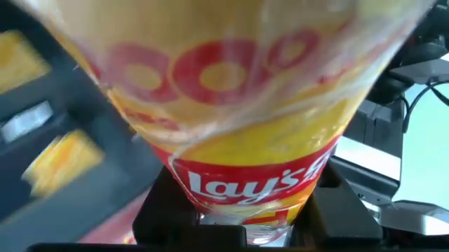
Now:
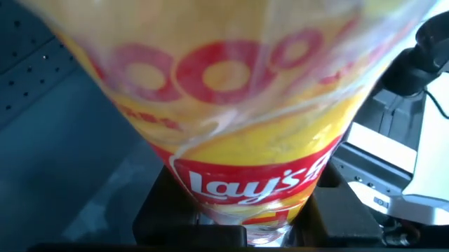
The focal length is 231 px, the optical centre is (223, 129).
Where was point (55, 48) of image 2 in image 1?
out of view
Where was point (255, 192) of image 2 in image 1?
on the gripper
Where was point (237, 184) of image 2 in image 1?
on the gripper
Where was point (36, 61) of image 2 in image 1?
out of view
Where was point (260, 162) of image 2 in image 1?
on the gripper
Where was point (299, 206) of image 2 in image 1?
on the gripper
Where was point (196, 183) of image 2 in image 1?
on the gripper
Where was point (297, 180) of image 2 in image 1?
on the gripper
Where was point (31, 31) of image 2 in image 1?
out of view
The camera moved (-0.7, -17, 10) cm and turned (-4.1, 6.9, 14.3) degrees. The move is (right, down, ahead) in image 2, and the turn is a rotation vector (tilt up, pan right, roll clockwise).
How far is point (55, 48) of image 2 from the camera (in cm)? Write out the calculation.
Same point in image 1: out of view, so can't triangulate
Depth by eye ≈ 28.9 cm
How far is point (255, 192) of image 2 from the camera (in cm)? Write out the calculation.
Same point in image 1: it moves with the camera, so can't triangulate
Depth by eye ≈ 6.2 cm
